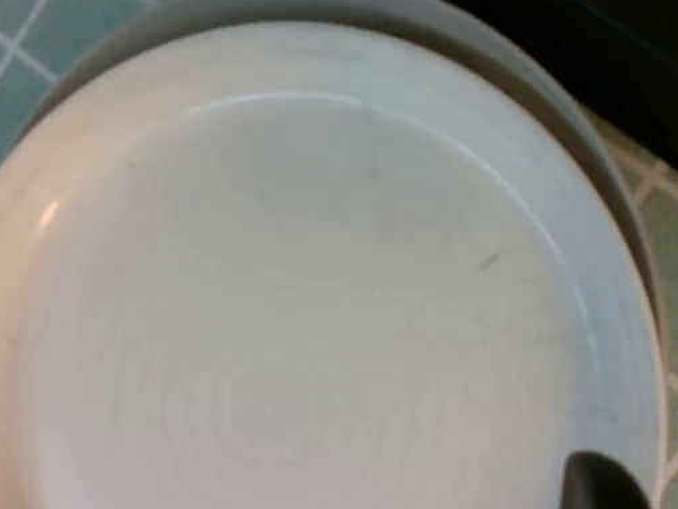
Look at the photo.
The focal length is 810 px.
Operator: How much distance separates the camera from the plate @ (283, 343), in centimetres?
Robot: 23.3 cm
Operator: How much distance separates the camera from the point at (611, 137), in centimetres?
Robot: 24.3 cm
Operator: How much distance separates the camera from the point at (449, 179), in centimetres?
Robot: 22.2 cm
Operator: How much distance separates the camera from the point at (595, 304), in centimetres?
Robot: 20.6 cm
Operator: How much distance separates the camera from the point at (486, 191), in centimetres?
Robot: 21.8 cm
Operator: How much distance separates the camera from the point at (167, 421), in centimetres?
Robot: 24.0 cm
